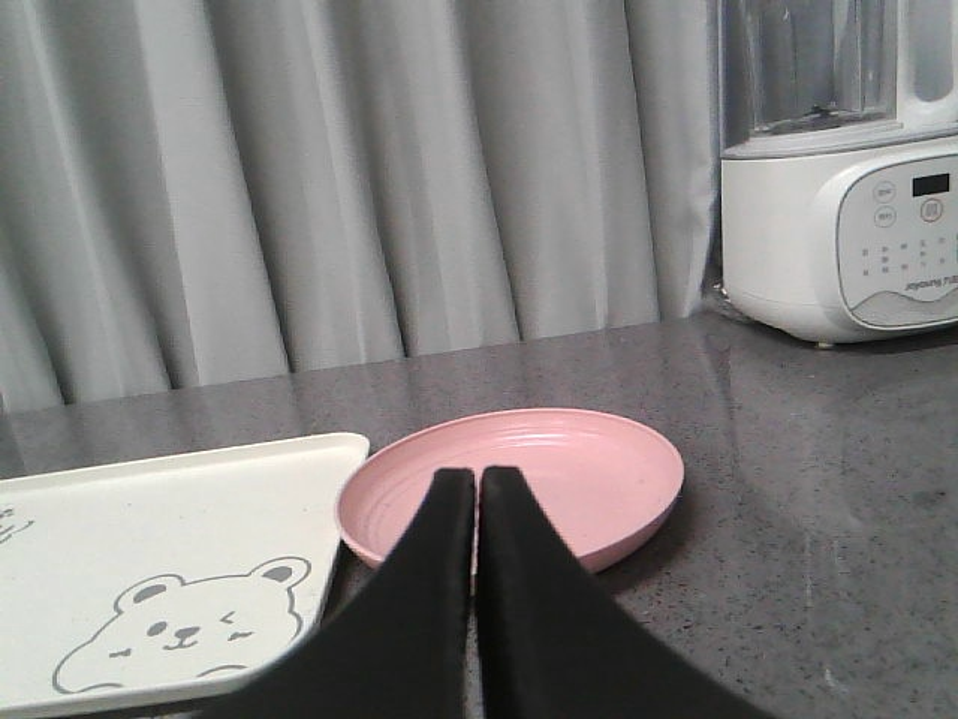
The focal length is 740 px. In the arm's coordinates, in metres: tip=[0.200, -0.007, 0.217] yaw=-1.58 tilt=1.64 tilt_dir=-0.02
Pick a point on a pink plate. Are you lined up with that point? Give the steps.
Pink plate: pixel (577, 466)
Where the gripper would land if lowered straight down: below the image
Offset right in the image ~ 0.043 m
Offset up in the image ~ 0.314 m
Image right, in the arm's axes = (cos(yaw), sin(yaw)) = (cos(-1.58), sin(-1.58)) = (-0.009, -1.000)
Image up, in the arm's axes = (-sin(yaw), cos(yaw)) = (1.000, -0.009)
Move = offset right * image right + offset up * image up = 0.043 * (-0.009, -1.000) + 0.314 * (1.000, -0.009) = (0.314, -0.046) m
New position = tip + move = (0.200, -0.007) + (0.314, -0.046) = (0.514, -0.053) m
Length of the move = sqrt(0.314**2 + (-0.046)**2) = 0.317 m
Lined up (within 0.02 m)? 0.317 >= 0.02, so no
